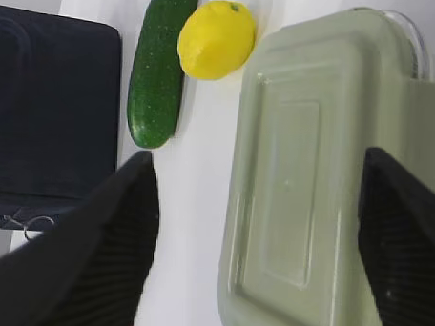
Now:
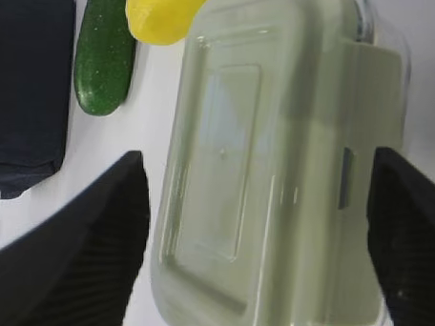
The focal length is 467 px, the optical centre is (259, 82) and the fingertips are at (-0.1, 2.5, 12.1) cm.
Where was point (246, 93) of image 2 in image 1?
[308, 128]
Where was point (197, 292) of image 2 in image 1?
[269, 319]
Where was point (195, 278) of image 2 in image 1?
[265, 305]
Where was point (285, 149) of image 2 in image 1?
[351, 181]
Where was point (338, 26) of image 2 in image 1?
[395, 64]
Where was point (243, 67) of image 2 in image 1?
[303, 103]
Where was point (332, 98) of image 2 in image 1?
[394, 133]
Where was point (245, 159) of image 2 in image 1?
[310, 190]
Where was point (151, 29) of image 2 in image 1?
[202, 65]
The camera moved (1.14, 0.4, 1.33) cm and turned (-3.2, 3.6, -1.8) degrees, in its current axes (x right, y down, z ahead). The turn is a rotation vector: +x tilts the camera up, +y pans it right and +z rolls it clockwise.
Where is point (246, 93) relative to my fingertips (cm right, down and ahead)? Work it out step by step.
In image 1: (308, 128)
Lens distortion: small
Without the rotation = (308, 128) rotated by (3.2, -3.6, 1.8) degrees = (277, 103)
Parallax in x = 277 − 246 = 31 px
Pixels from centre = 277 − 259 = 18 px
Depth = (focal length × move right − pixels from centre × move ahead) / parallax = (467 × 1.14 − 18 × 1.33) / 31 = (532.38 − 23.94) / 31 = 508.44 / 31 = 16.4 cm
Right of the camera = (x − centre x) × depth / focal length = (246 − 259) × 16.4 / 467 = -0.5 cm
Down from the camera = (y − centre y) × depth / focal length = (93 − 82) × 16.4 / 467 = 0.4 cm
From the fingertips = (right, down, depth) − fingertips = (-0.5, 0.4, 16.4) − (-0.1, 2.5, 12.1) = (-0.4, -2.1, 4.3) cm
Between the fingers? no
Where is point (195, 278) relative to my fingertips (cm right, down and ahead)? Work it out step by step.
In image 1: (265, 305)
Lens distortion: small
Without the rotation = (265, 305) rotated by (3.2, -3.6, 1.8) degrees = (229, 274)
Parallax in x = 229 − 195 = 34 px
Pixels from centre = 229 − 259 = -30 px
Depth = (focal length × move right − pixels from centre × move ahead) / parallax = (467 × 1.14 − (-30) × 1.33) / 34 = (532.38 − (-39.9)) / 34 = 572.28 / 34 = 16.8 cm
Right of the camera = (x − centre x) × depth / focal length = (195 − 259) × 16.8 / 467 = -2.3 cm
Down from the camera = (y − centre y) × depth / focal length = (278 − 82) × 16.8 / 467 = 7.1 cm
From the fingertips = (right, down, depth) − fingertips = (-2.3, 7.1, 16.8) − (-0.1, 2.5, 12.1) = (-2.2, 4.6, 4.7) cm
Between the fingers? no
